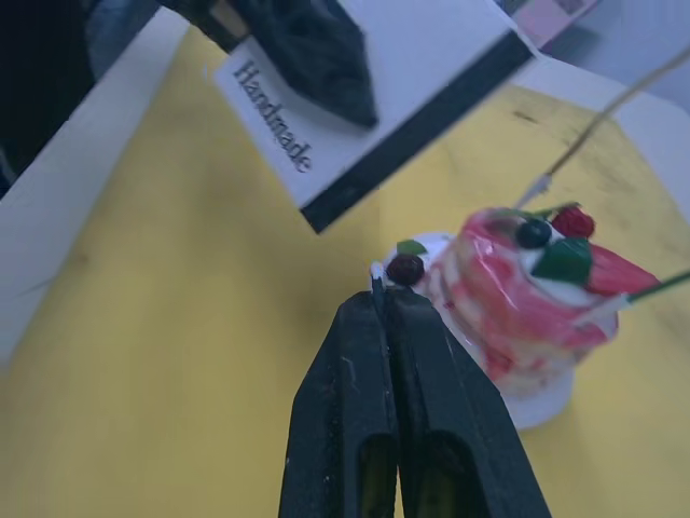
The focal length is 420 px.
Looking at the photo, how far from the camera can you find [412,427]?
0.06 m

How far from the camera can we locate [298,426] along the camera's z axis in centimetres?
6.2

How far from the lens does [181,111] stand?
0.953 feet

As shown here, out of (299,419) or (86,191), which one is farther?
(86,191)

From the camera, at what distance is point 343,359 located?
0.07m

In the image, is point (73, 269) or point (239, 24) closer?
point (239, 24)

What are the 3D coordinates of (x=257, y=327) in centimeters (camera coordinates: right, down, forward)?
(-4.1, 3.5, 20.5)

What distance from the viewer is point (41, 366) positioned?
0.558ft

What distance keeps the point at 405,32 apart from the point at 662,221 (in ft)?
1.32

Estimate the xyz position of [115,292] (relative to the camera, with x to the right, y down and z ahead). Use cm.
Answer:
(-10.4, 1.7, 19.6)

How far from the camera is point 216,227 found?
0.23 meters

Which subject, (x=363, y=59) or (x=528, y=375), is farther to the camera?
(x=528, y=375)

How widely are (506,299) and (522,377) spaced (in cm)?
4.1

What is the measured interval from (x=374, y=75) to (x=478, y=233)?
0.10 meters

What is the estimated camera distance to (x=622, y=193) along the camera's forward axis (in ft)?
1.37

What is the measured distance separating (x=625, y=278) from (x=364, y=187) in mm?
120

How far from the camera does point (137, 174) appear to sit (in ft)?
0.80

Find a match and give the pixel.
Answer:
[377, 283]
